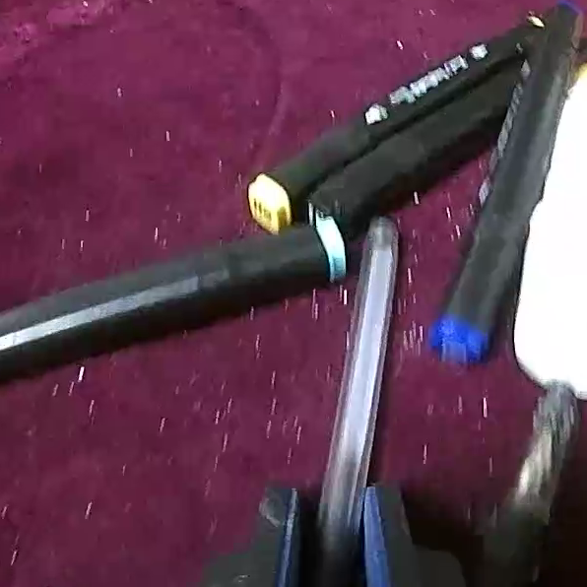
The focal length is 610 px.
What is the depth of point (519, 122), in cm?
16.5
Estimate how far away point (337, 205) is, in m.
0.16
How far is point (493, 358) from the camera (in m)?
0.15
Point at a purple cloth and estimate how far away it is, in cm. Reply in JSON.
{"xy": [83, 119], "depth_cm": 20.4}
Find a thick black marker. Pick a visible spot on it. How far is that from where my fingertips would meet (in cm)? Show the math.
Where the fingertips would meet: pixel (329, 507), depth: about 13.1 cm
Thick black marker: pixel (214, 284), depth: about 15.2 cm
Forward = object depth - fingertip depth = 15.2 - 13.1 = 2.1 cm
Right of the fingertips: about -2.9 cm
Down from the fingertips: about -5.1 cm
Total distance = sqrt(forward^2 + right^2 + down^2) = sqrt(2.1^2 + (-2.9)^2 + (-5.1)^2) = 6.2 cm
